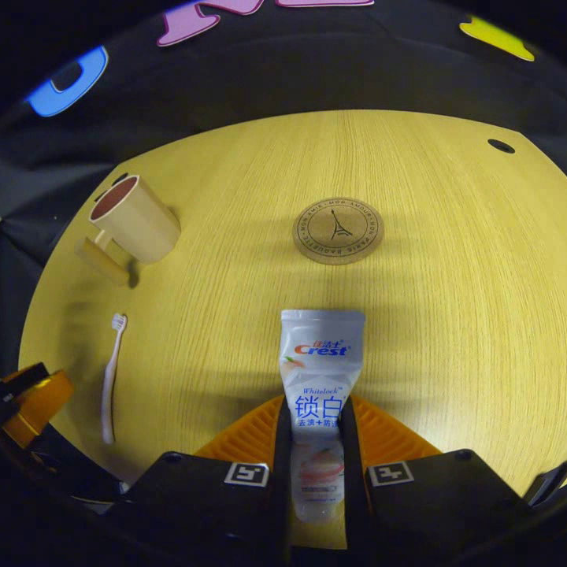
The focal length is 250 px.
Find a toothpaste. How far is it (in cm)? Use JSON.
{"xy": [322, 333], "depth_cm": 13.4}
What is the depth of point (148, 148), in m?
0.48
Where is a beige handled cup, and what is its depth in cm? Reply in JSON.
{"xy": [133, 219], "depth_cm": 21.2}
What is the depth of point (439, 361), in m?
0.18
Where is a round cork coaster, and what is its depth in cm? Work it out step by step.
Location: (339, 225)
Edge pixels: (293, 231), (383, 231)
Size in the image = 383 − 293 = 90 px
Real size ≈ 9.4 cm
Depth = focal length × real size / size in the image = 250 × 9.4 / 90 = 26.1 cm
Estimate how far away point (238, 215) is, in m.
0.29
